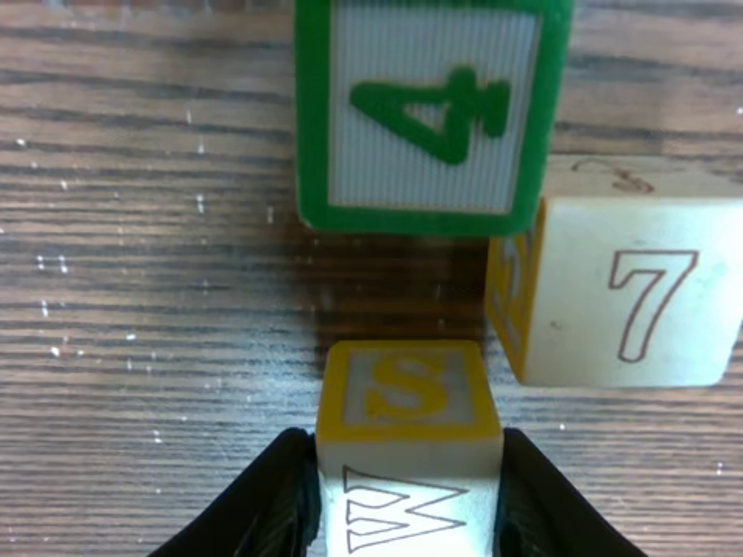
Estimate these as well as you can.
Operator: Rotate this picture by 180°. Which side is the yellow-bordered cube @ [407, 406] on relative to the pale cube @ [644, 294], right or left?
1) left 2) right
Robot: 2)
Operator: If something struck the pale cube @ [644, 294] on its left as seen in the photo, would the pale cube @ [644, 294] move toward the edge or the middle of the frame?
1) the middle 2) the edge
Robot: 2)
